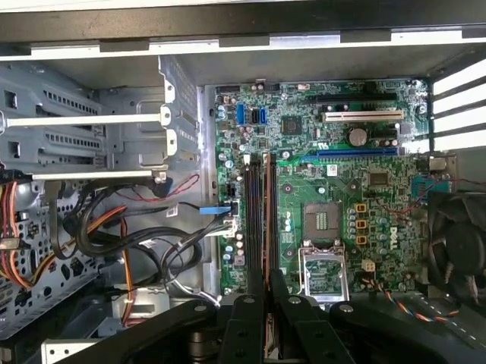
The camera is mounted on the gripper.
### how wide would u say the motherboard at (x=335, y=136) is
22.8 cm

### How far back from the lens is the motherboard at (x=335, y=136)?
34.2 cm

